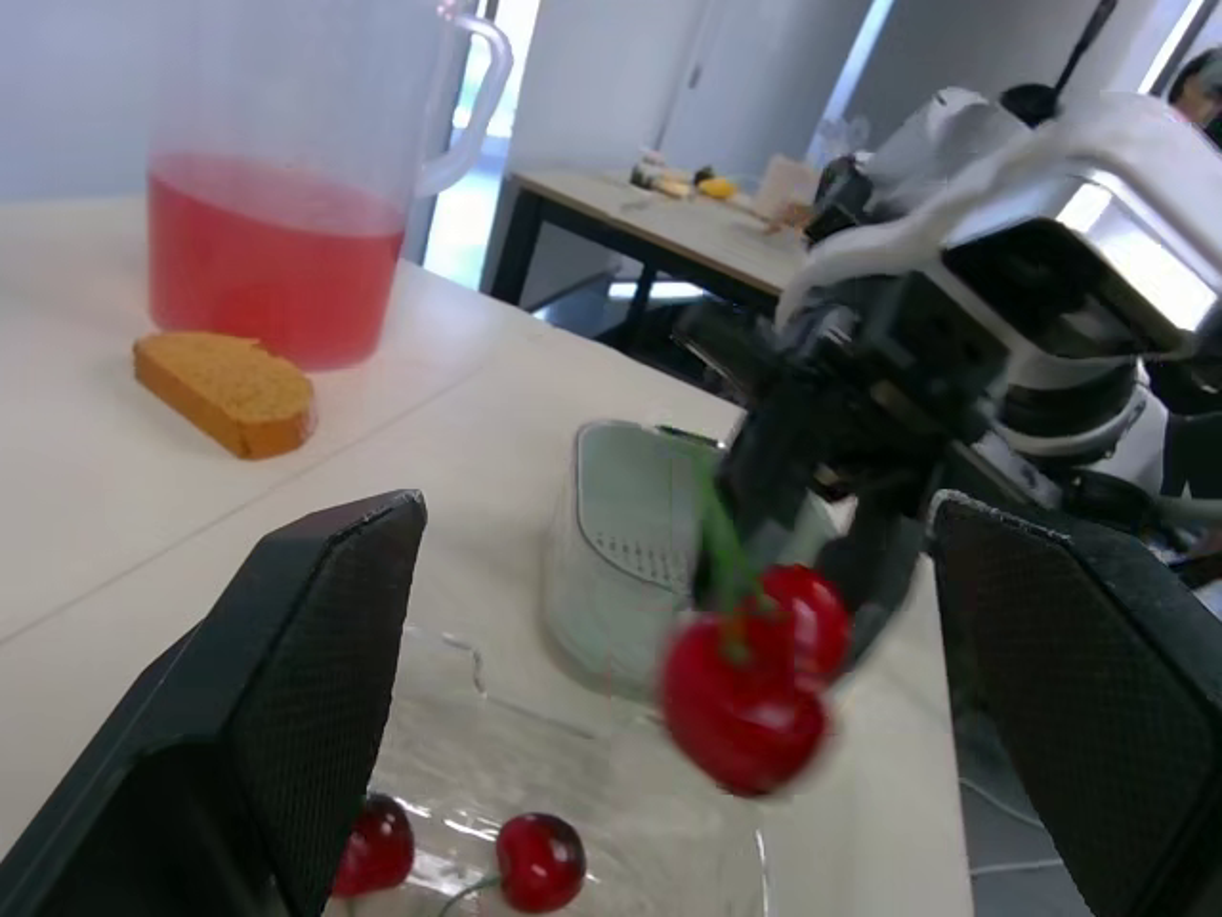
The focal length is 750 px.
1. If the green stem at pixel (489, 879) were knocked directly away from the cherry at pixel (749, 717), would it slide toward the right or left edge of the picture?
A) left
B) right
A
2. Asked which side of the cherry at pixel (749, 717) the green stem at pixel (489, 879) is on, which answer would be the truth, left or right?
A) right
B) left
B
3. For the cherry at pixel (749, 717) and the green stem at pixel (489, 879) to be equally far from the camera by moving only the green stem at pixel (489, 879), should the green stem at pixel (489, 879) go away from the camera or toward the camera?
A) toward the camera
B) away from the camera
A
4. If the cherry at pixel (749, 717) were put where the green stem at pixel (489, 879) is and the green stem at pixel (489, 879) where the cherry at pixel (749, 717) is, would the green stem at pixel (489, 879) be moving away from the camera?
A) yes
B) no
B
